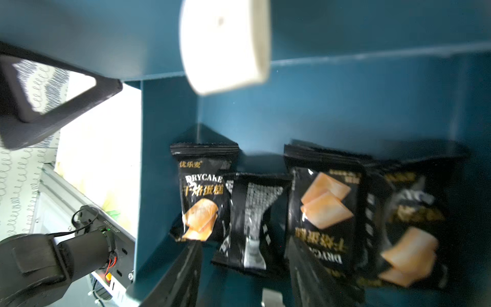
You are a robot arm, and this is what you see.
What is the fingertip distance to the black cookie packet at (x=205, y=161)?
(A) 65mm
(B) 114mm
(C) 346mm
(D) 198mm
Answer: A
